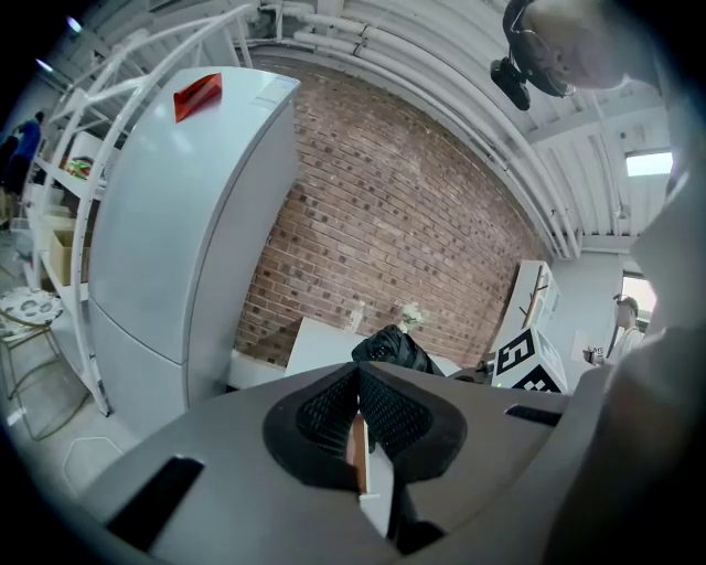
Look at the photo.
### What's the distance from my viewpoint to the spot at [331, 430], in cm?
7.4 cm

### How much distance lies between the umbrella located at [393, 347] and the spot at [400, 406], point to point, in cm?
13.1 cm

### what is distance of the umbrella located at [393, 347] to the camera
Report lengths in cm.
19.5 cm

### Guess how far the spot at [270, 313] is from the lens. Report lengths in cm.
89.7 cm

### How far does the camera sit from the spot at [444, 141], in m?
1.010 m

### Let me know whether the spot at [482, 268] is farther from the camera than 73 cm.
Yes

